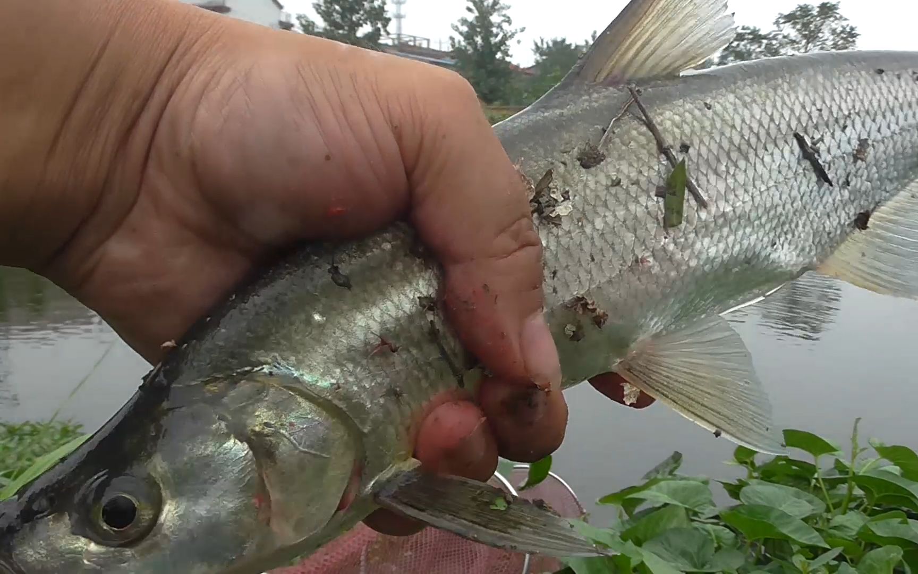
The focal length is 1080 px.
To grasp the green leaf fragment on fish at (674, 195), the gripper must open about 4 millimetres.
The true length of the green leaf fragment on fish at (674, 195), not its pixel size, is 16 millimetres.
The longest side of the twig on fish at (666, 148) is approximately 33 millimetres.
